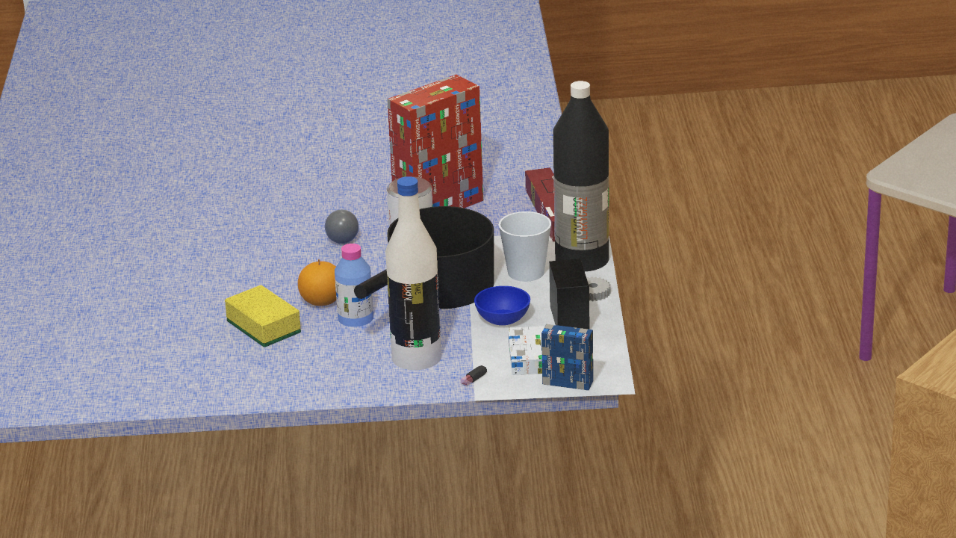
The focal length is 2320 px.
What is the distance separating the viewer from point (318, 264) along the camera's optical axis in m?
3.657

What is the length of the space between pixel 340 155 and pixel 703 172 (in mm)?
2098

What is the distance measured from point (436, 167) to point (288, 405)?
0.618 metres

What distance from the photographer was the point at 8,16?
20.308 feet

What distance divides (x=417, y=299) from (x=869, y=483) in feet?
5.562

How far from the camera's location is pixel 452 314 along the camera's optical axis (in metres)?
3.640

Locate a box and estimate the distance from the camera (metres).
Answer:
(439, 140), 3.855 metres

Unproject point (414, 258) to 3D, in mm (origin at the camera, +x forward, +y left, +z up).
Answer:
(3409, 94, 15)

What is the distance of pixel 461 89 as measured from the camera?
12.648ft

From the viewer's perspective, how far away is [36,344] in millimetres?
3603

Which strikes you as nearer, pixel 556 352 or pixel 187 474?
pixel 556 352

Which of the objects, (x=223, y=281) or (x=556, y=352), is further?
(x=223, y=281)

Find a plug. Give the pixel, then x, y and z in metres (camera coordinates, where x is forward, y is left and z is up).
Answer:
(473, 375), at (3.460, 0.006, -0.159)

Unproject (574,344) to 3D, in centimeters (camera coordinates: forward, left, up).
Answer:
(340.2, -14.2, -11.0)

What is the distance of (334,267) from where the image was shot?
3.660 meters

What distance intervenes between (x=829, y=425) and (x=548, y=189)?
1.354 meters

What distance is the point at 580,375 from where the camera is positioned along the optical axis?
134.85 inches

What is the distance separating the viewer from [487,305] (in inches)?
143.15

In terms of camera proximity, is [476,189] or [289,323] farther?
[476,189]
